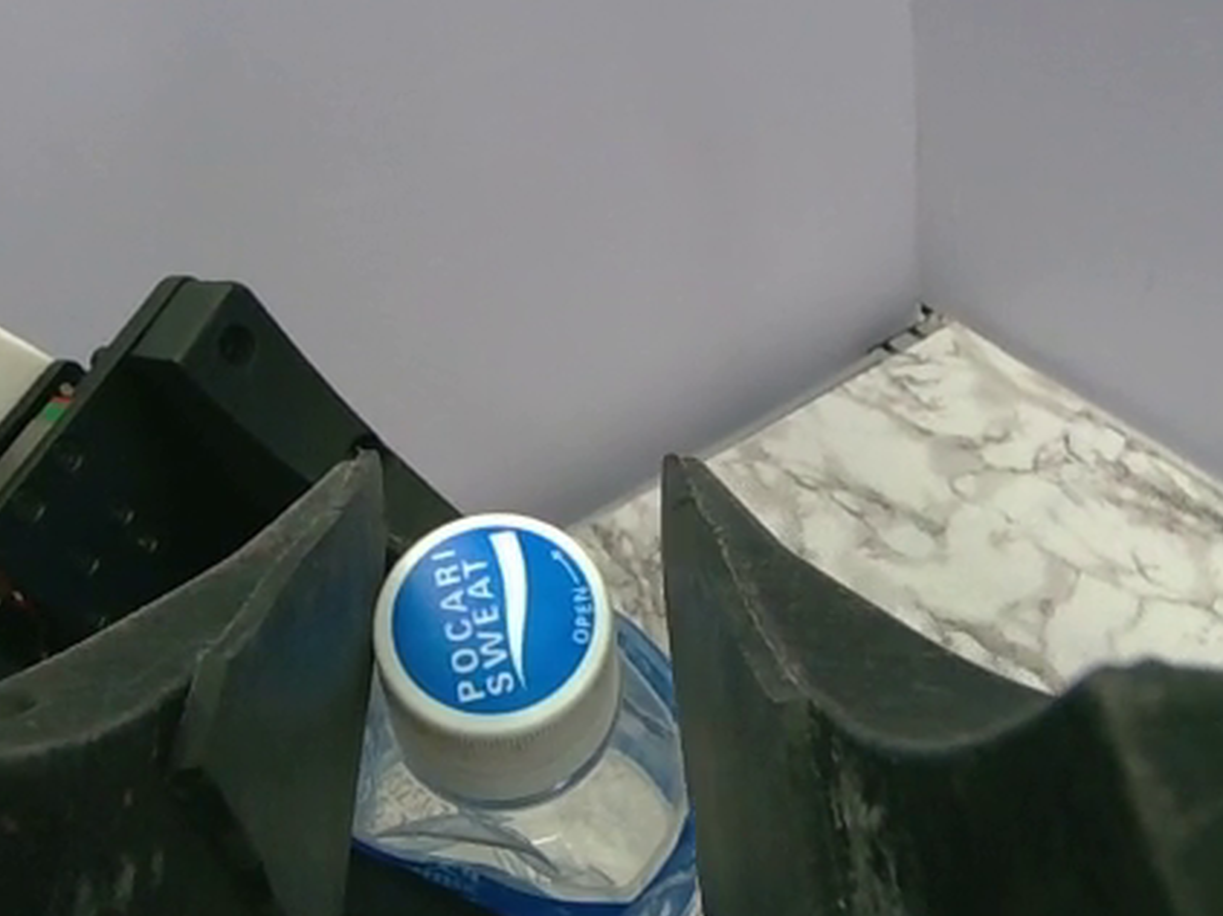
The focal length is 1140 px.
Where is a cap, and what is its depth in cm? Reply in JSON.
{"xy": [494, 618], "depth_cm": 13.5}
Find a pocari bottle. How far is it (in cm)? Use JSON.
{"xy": [520, 784], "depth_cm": 13.4}
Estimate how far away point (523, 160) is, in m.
0.73
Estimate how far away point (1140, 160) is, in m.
0.72
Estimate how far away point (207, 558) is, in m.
0.20
